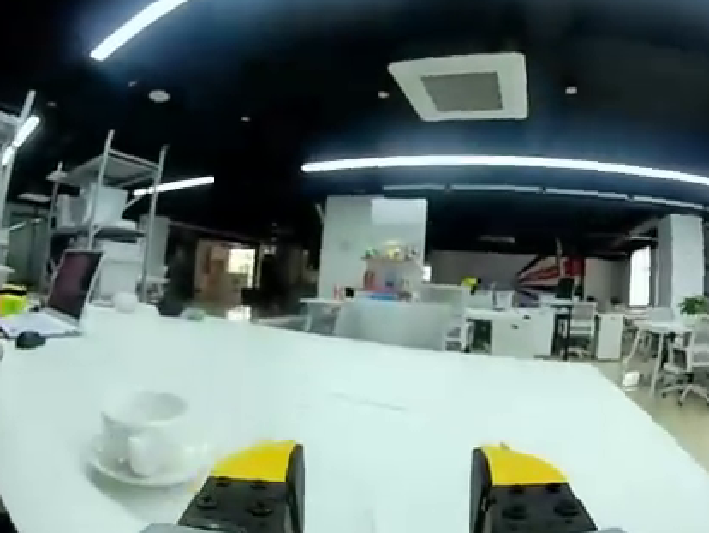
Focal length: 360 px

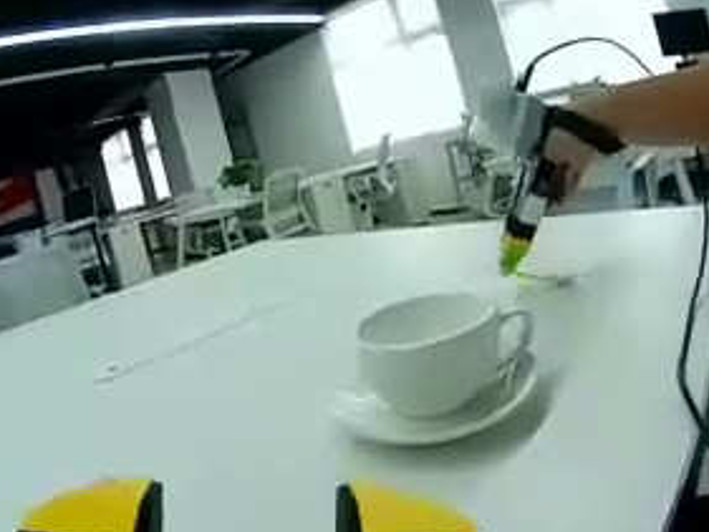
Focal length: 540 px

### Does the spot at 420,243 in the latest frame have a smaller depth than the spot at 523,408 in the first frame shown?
No

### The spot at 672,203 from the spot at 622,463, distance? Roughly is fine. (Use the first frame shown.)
Roughly 5.6 metres

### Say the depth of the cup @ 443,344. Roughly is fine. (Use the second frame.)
Roughly 0.3 metres

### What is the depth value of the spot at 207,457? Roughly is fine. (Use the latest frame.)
Roughly 0.4 metres

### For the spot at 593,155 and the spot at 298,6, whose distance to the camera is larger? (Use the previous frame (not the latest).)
The spot at 593,155

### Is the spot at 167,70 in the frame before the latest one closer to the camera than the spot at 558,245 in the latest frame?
No

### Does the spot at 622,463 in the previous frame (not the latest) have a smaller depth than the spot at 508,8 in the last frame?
Yes

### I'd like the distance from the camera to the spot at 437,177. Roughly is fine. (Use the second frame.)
Roughly 4.9 metres

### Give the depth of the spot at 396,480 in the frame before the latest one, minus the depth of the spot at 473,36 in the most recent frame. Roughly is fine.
-4.3 metres

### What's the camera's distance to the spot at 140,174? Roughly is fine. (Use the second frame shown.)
Roughly 5.2 metres

